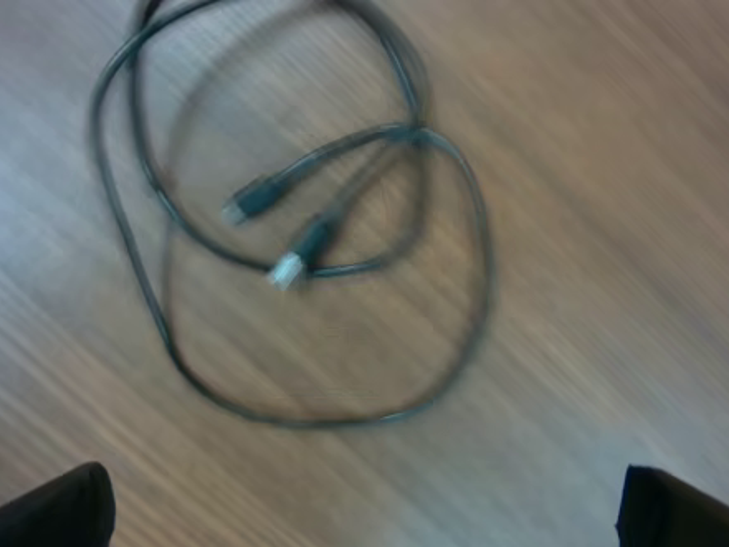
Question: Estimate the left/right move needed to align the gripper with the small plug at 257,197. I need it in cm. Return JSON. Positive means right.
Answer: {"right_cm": -4.6}

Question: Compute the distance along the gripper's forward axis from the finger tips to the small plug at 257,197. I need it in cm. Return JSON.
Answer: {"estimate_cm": 13.1}

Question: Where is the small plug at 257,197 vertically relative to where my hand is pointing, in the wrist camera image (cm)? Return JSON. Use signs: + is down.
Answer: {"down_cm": -2.0}

